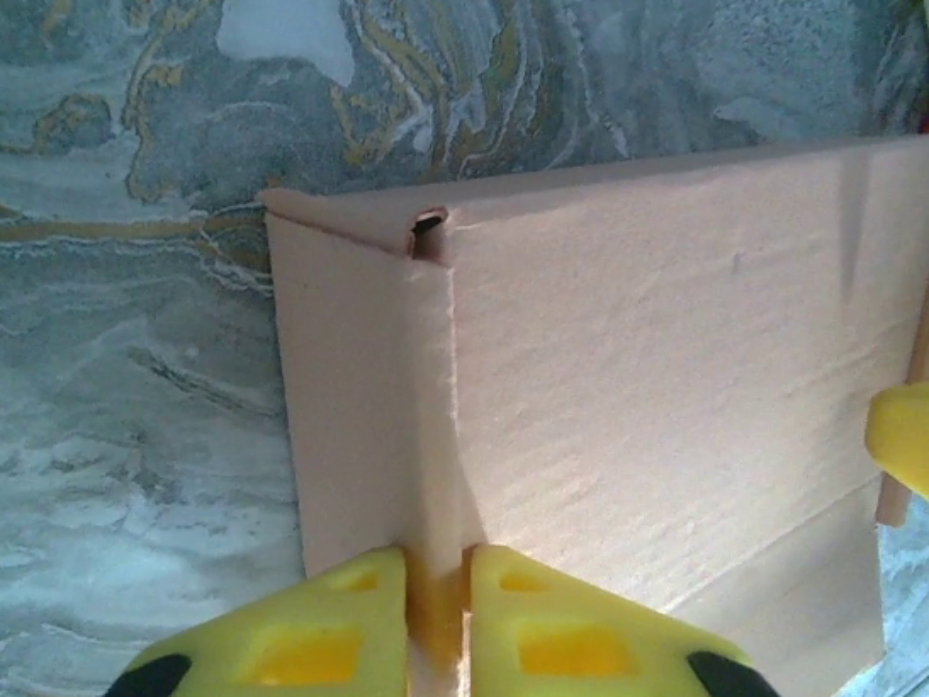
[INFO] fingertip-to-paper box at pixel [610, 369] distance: 4.0 centimeters
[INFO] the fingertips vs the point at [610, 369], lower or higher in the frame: lower
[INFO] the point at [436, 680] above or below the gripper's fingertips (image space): below
